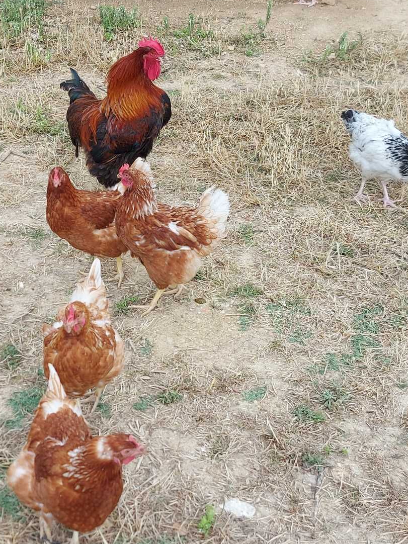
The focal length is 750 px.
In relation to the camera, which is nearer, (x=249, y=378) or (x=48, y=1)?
(x=249, y=378)

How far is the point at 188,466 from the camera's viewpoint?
2.93 m

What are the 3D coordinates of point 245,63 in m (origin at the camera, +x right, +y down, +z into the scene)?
(0.36, -1.85, 6.68)

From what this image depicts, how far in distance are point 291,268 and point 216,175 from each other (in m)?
1.05

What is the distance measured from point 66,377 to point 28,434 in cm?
26

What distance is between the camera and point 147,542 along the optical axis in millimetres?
2632

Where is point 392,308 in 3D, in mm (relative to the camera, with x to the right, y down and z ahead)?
(931, 180, 3864)

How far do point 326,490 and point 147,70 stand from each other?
2.60 metres

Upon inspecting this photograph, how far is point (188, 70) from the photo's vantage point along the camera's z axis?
6.47 meters

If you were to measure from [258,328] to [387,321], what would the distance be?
636 mm

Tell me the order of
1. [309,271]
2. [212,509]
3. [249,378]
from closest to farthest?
[212,509]
[249,378]
[309,271]

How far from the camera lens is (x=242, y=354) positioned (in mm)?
3524

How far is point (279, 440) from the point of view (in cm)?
308

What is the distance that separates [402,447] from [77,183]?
2.69m

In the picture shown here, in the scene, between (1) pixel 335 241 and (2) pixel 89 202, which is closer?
(2) pixel 89 202

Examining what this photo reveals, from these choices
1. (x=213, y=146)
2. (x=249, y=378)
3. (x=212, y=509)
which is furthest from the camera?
(x=213, y=146)

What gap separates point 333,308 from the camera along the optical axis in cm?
384

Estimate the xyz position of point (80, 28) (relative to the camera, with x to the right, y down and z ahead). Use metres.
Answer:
(-1.18, -2.32, 7.04)

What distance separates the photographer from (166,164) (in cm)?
503

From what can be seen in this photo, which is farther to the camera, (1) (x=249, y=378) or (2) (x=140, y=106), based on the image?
(2) (x=140, y=106)

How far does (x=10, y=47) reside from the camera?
6798 millimetres

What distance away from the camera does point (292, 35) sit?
7.32 metres

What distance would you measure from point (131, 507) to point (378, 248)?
2.22 meters
